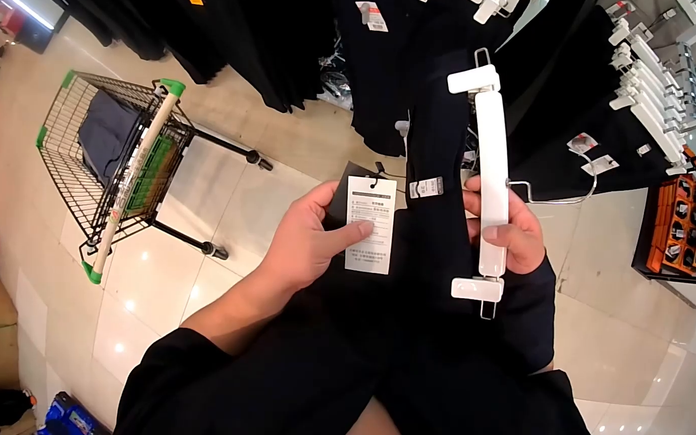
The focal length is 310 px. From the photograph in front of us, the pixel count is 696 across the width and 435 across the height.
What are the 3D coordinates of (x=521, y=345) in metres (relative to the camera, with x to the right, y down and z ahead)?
(0.221, 0.169, 0.330)

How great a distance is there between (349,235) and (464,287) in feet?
0.48

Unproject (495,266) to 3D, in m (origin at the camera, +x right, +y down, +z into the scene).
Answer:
(0.159, 0.055, 0.308)

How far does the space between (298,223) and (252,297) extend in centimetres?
10.2

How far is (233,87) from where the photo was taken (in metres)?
1.59

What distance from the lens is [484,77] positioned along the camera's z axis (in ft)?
0.98

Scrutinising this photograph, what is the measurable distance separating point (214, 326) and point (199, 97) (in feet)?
5.46

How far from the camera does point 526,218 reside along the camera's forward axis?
0.976 ft

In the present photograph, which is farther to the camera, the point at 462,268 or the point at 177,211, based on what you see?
the point at 177,211

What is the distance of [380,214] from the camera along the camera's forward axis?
1.074 feet

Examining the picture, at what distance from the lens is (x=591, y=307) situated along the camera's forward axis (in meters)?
1.40

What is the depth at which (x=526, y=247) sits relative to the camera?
278mm

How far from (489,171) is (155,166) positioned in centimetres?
103.3

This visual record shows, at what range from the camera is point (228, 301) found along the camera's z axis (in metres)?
0.34

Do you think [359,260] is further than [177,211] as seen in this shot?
No

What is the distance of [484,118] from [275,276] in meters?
0.28

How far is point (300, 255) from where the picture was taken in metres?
0.32

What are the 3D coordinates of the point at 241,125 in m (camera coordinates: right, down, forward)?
(-0.583, -0.493, 1.569)

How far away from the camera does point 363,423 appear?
19.7 centimetres

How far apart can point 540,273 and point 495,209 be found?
0.10 metres
